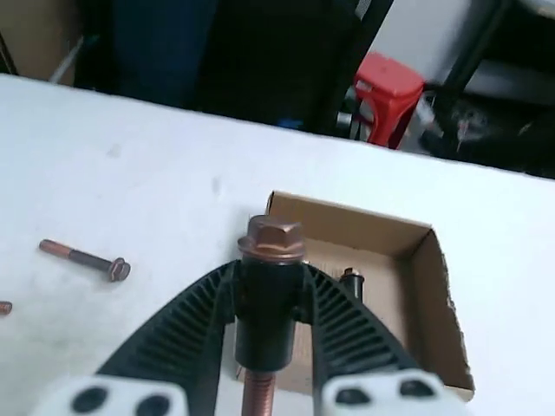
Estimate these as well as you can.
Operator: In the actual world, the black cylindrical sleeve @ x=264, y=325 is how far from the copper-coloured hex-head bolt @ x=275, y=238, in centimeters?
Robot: 2.8 cm
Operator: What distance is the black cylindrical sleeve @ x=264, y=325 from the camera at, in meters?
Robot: 0.124 m
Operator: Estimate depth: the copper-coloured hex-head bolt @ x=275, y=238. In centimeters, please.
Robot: 12.0 cm
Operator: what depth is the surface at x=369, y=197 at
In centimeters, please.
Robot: 42.6 cm
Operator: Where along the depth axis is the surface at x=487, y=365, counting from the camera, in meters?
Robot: 0.319 m
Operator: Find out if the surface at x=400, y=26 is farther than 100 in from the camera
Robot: nope
